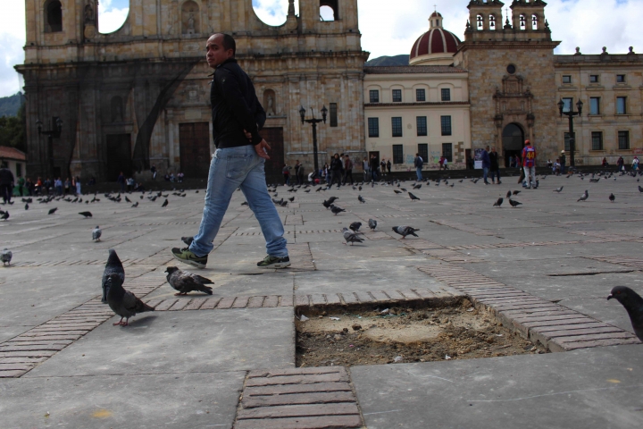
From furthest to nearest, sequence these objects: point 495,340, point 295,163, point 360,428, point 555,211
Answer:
point 295,163
point 555,211
point 495,340
point 360,428

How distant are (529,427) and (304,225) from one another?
7204 mm

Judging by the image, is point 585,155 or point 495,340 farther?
point 585,155

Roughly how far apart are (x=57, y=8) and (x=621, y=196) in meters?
46.5

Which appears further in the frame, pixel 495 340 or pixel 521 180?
pixel 521 180

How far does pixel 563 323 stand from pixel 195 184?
121 ft

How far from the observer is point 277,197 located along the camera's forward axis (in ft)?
61.7

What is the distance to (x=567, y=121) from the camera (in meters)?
53.4

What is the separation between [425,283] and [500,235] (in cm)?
310

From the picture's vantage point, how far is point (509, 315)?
2.82 metres

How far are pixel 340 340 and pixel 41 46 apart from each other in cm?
4916

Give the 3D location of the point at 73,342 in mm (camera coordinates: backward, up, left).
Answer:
(-2689, -577, 1116)

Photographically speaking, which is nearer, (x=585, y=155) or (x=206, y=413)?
(x=206, y=413)

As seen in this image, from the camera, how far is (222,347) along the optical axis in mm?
2527

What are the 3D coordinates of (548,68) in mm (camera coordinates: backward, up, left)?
(-51469, 12580, -19582)

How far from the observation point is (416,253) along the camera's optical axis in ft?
17.7

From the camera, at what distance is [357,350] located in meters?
2.57

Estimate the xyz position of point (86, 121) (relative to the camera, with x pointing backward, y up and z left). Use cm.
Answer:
(-4450, 695, 1753)

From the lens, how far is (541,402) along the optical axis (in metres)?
1.81

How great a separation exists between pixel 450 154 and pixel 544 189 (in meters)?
32.8

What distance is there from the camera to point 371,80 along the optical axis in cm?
4947

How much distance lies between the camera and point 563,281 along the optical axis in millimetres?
3723

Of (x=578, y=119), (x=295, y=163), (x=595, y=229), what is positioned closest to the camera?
(x=595, y=229)
